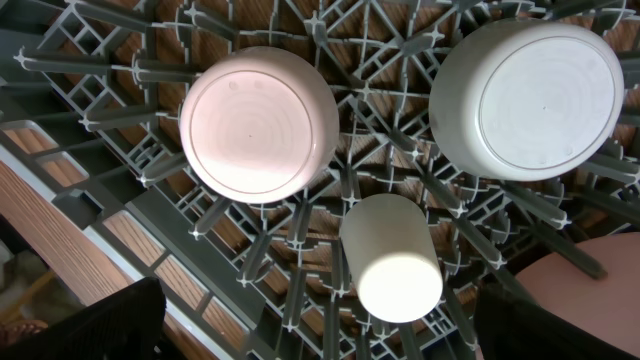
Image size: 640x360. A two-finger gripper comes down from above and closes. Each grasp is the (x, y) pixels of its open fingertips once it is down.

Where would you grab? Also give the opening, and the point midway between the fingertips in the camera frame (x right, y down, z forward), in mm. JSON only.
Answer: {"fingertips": [[334, 266], [448, 245]], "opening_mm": 84, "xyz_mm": [51, 56, 240]}

